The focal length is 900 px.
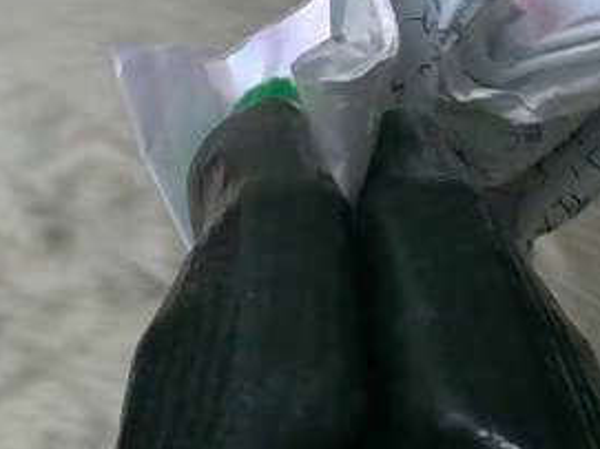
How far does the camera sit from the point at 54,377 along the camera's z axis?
556mm

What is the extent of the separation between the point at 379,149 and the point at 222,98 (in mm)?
38

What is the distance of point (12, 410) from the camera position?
53.7 centimetres

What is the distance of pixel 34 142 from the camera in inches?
28.88

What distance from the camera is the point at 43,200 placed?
679 mm

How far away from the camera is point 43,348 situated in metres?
0.571

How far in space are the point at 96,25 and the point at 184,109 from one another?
2.658 ft

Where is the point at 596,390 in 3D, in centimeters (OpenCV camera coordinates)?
(2.1, 1.1, 6.6)

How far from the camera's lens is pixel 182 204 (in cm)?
10.7

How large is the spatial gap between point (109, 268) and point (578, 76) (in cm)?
55.4

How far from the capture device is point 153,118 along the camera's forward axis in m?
0.112

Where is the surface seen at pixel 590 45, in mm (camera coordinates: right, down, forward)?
(33, -20, 101)

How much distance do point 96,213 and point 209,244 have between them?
61.9cm

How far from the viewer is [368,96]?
0.083 m

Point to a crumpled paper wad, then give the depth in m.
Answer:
(528, 14), 0.106 m
